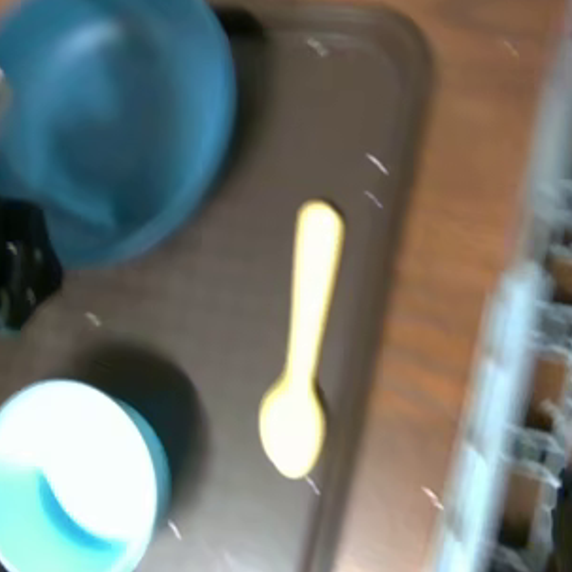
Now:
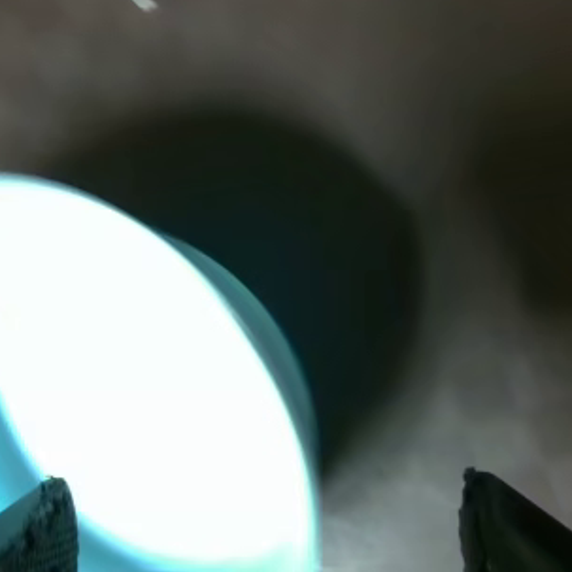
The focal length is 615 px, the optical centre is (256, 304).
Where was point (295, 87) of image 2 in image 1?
[149, 344]
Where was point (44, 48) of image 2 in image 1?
[60, 340]
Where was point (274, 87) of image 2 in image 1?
[142, 345]
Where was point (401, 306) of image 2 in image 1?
[193, 414]
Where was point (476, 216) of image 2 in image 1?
[211, 378]
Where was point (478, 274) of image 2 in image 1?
[215, 398]
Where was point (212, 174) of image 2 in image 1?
[124, 377]
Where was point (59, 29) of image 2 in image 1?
[65, 333]
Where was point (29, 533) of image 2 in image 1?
on the gripper
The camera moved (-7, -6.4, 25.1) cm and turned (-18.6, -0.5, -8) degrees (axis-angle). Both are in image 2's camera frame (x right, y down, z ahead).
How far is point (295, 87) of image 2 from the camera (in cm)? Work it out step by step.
Same point in image 1: (149, 344)
Lens distortion: small
With the camera's turn undone = (149, 344) rotated by (18.6, 0.5, 8) degrees = (160, 126)
Parallax in x = 160 - 295 = -135 px
Pixels from centre = 160 - 256 = -96 px
Depth = (focal length * move right - pixels from centre * move ahead) / parallax = (615 * (-7) - (-96) * 25.1) / (-135) = (-4305 - (-2409.6)) / (-135) = -1895.4 / (-135) = 14.0 cm
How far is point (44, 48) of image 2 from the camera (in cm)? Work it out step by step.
Same point in image 1: (60, 340)
Lens distortion: small
With the camera's turn undone = (60, 340) rotated by (18.6, 0.5, 8) degrees = (69, 108)
Parallax in y = 108 - 48 = 60 px
Pixels from centre = 108 - 304 = -196 px
Depth = (focal length * move down - pixels from centre * move ahead) / parallax = (615 * (-6.4) - (-196) * 25.1) / 60 = (-3936 - (-4919.6)) / 60 = 983.6 / 60 = 16.4 cm
